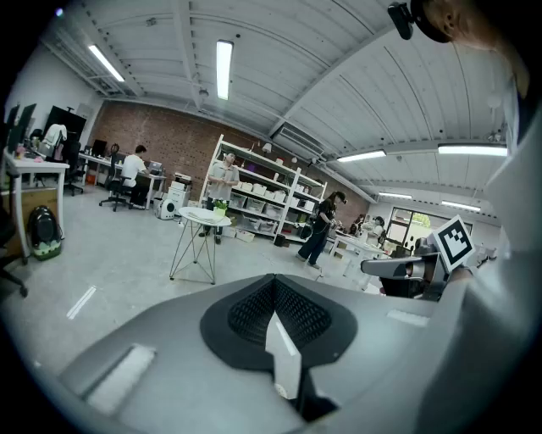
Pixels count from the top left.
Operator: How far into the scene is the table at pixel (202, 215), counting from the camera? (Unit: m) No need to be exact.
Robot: 1.0 meters
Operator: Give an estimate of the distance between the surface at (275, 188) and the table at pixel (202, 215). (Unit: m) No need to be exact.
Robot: 2.7 meters
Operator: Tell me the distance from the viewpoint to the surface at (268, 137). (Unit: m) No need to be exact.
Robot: 3.2 meters
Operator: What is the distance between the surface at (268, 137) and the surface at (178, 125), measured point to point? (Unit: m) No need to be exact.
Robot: 2.4 meters
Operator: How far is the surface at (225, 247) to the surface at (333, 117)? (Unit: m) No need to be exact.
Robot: 3.1 meters
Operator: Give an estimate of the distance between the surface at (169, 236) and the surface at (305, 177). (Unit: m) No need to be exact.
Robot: 3.2 meters
